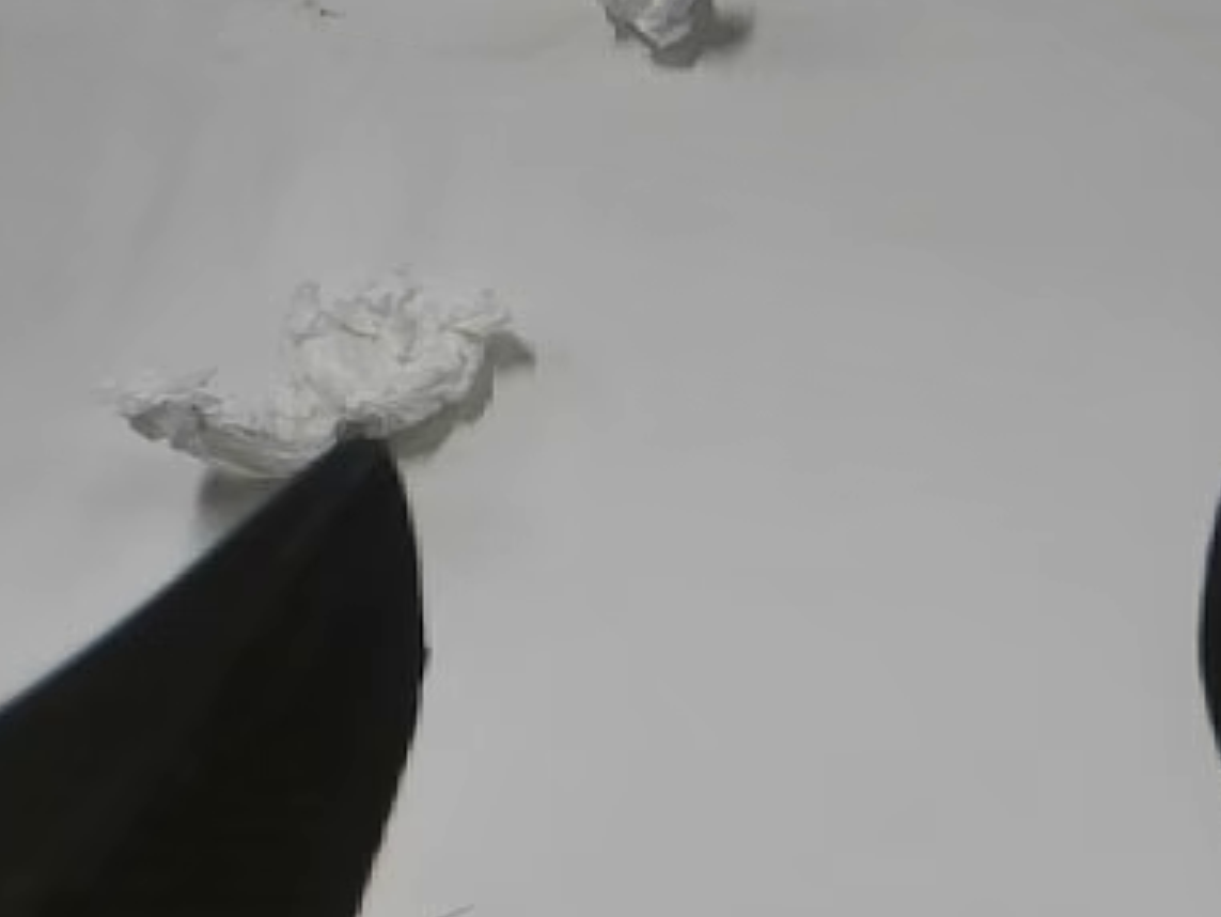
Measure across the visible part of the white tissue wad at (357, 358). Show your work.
Real size ~ 8.1 cm
Edge pixels: (139, 432), (501, 311)
Size in the image = sqrt((501 - 139)**2 + (432 - 311)**2) = 382 px
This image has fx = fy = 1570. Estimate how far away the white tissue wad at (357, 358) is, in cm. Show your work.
Distance from the camera = focal length * real size / size in the image = 1570 * 8.1 / 382 = 33.3 cm
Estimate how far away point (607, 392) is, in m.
0.37
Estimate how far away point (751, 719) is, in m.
0.32
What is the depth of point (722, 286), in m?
0.39
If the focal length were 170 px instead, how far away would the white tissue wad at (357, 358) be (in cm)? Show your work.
Distance from the camera = focal length * real size / size in the image = 170 * 8.1 / 382 = 3.6 cm
